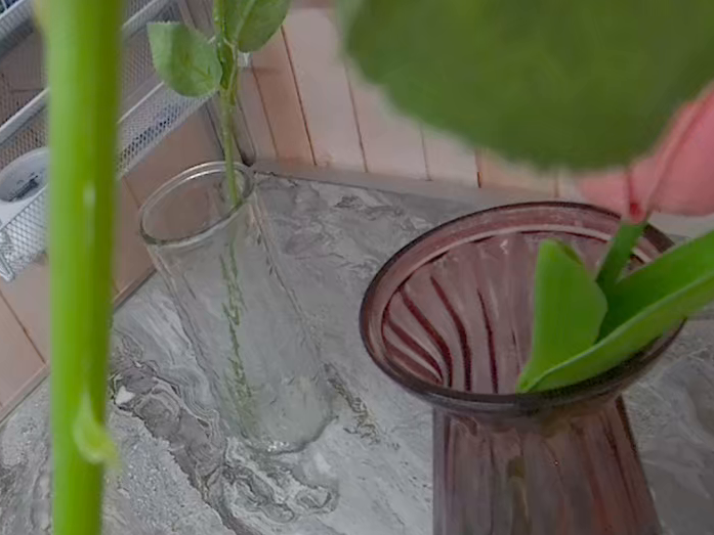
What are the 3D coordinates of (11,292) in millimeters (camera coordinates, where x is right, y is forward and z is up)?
(-354, 668, -17)

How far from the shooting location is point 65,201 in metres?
0.042

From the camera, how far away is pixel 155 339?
667 mm

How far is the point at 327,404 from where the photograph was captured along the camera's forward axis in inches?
21.29

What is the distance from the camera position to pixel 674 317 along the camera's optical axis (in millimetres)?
245

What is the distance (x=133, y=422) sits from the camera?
58.7 centimetres

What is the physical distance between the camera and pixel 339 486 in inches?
19.81

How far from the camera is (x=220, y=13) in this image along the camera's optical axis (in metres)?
0.408

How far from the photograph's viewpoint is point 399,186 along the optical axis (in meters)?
0.750

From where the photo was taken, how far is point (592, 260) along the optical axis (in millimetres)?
326
